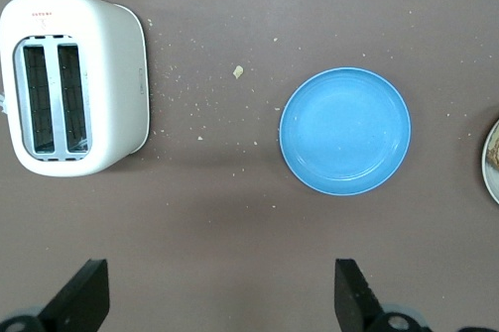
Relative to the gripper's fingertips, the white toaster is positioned eight inches to the left, five inches up and thirteen inches forward.
